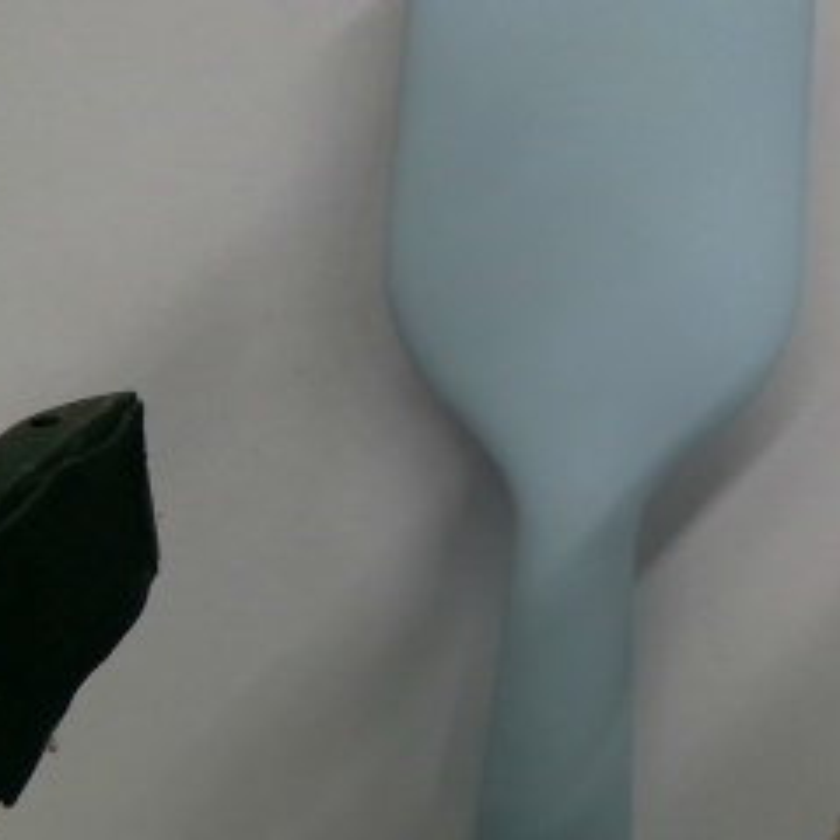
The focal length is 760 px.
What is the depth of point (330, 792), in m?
0.144
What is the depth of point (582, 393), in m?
0.124
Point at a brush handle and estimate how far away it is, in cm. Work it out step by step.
Position in the image: (558, 761)
Endpoints: (501, 674), (627, 677)
Size in pixels = √((627 - 501)² + (677 - 674)²) = 126 px
Physical size ≈ 2.1 cm
Distance from the camera = focal length × physical size / size in pixels = 760 × 2.1 / 126 = 12.7 cm
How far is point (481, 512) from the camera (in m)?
0.154
